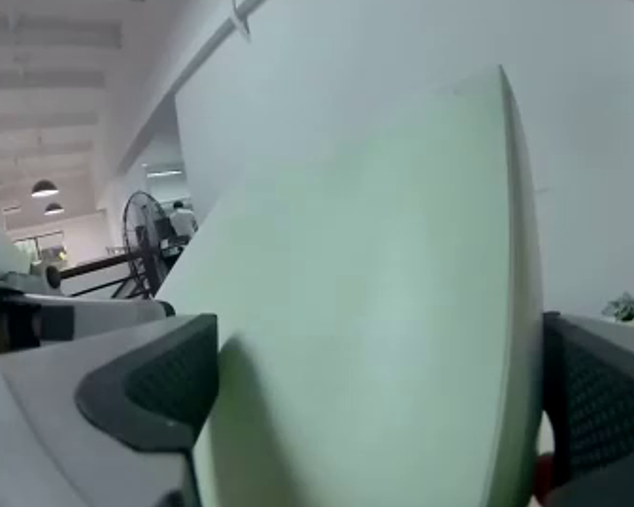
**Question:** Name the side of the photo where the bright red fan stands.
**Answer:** Left side, but the fan is dark, not red.

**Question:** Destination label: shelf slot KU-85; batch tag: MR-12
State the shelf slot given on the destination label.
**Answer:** The shelf slot is KU-85.

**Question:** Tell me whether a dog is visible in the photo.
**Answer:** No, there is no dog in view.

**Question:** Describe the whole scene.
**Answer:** A smooth, pale green object fills the middle of the view, between gripper jaws with dark, textured pads. Behind it is a plain pale wall, and on the left a bright room opens up with hanging lamps, a fan and a person in the background. A bit of a plant shows at the right edge.

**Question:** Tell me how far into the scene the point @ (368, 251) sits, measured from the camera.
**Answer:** About 0.092 m.

